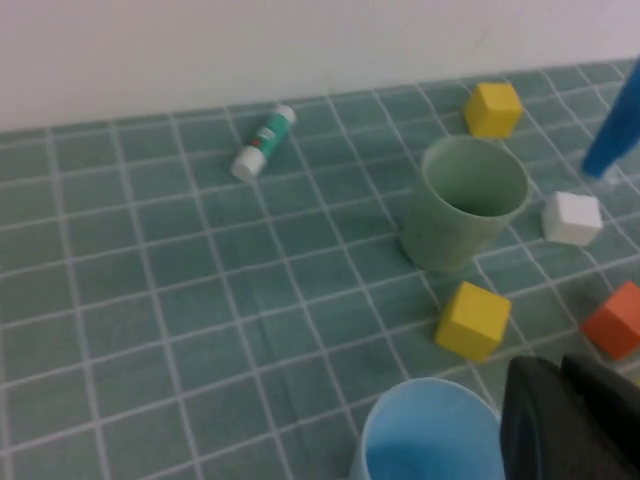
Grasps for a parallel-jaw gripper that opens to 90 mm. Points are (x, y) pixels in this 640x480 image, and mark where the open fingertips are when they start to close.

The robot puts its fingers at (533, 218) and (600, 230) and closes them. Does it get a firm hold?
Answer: Yes

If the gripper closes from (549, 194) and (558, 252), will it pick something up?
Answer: Yes

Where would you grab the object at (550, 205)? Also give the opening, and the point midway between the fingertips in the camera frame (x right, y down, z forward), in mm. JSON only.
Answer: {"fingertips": [[537, 198], [596, 253]], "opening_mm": 67, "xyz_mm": [203, -18, 511]}

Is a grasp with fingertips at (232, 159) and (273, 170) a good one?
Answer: Yes

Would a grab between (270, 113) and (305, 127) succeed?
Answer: No

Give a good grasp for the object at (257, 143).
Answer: [[247, 132], [278, 175]]

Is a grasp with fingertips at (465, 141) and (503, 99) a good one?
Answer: Yes

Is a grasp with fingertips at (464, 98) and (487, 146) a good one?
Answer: Yes

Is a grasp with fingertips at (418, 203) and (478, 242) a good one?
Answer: No

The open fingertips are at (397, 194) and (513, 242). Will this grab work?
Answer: Yes

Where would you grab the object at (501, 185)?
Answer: [[405, 170], [526, 223]]

